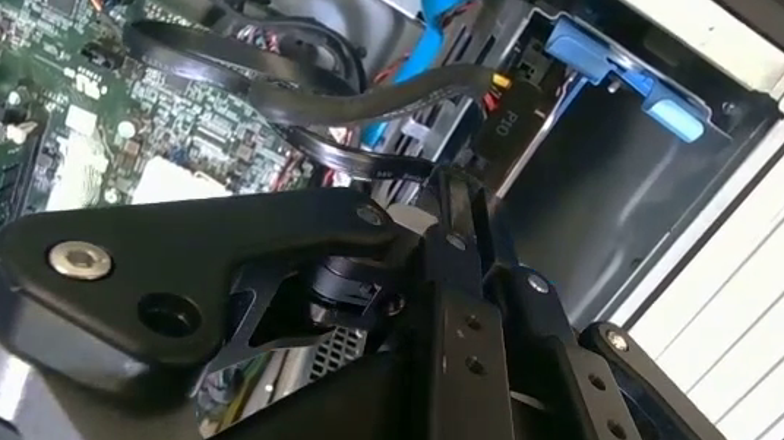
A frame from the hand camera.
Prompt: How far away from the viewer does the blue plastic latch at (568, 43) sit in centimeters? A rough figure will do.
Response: Looks like 14 cm.

